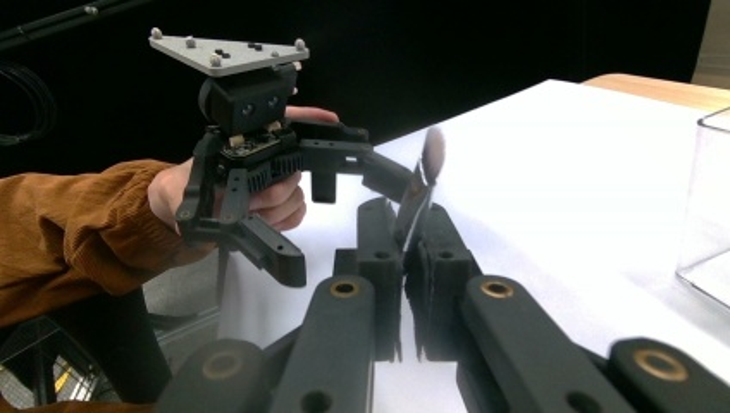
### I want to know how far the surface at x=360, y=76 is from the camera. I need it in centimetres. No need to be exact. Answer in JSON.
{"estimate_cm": 78}

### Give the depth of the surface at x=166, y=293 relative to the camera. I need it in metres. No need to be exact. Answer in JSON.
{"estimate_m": 1.58}

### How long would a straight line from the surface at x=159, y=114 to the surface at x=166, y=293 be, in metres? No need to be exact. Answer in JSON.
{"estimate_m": 1.11}

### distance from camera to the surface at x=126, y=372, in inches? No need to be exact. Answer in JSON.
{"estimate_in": 17}

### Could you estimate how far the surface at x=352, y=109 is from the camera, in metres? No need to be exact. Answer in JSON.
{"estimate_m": 0.80}

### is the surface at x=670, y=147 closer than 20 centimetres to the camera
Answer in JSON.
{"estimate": false}

